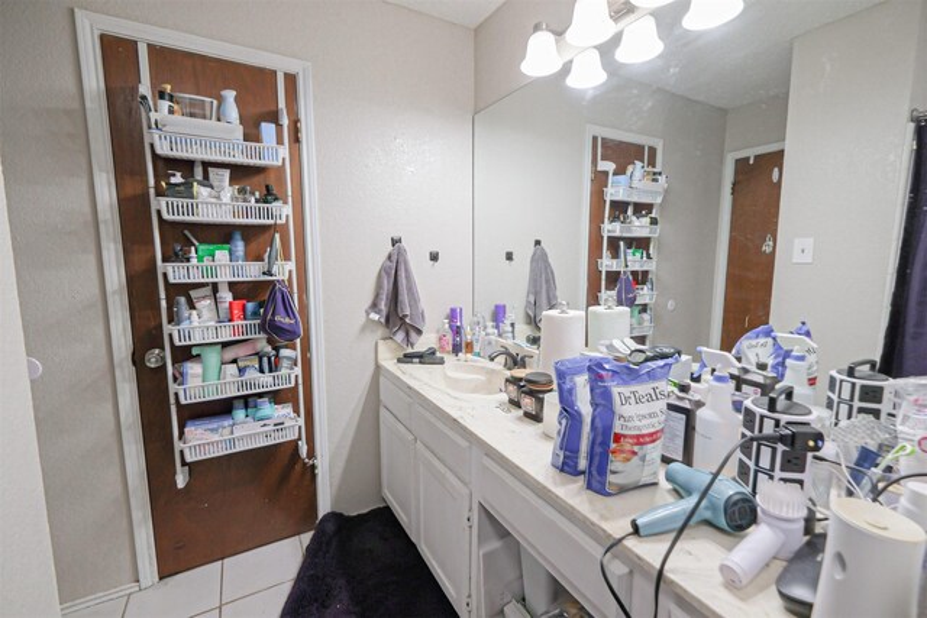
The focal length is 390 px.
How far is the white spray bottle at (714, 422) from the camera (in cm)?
90.6
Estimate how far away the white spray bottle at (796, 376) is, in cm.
97.0
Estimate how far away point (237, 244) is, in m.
1.602
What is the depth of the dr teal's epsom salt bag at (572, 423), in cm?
94.2
